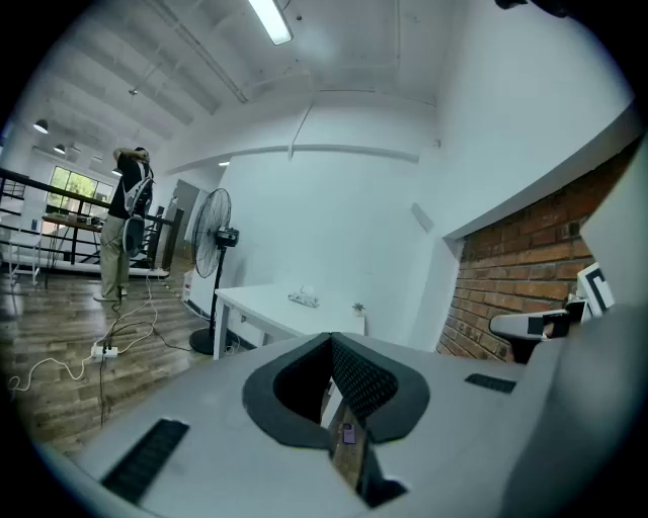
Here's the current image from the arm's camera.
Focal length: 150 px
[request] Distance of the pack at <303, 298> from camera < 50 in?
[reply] yep
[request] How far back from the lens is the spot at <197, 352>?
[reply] 960 mm
